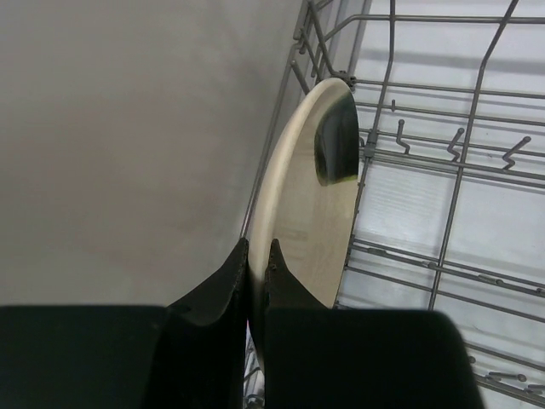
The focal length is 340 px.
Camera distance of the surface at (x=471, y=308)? 318mm
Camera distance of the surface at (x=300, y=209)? 187mm
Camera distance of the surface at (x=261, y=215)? 108mm
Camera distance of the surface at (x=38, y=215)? 145mm
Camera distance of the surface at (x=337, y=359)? 31mm
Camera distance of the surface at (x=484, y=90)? 345mm
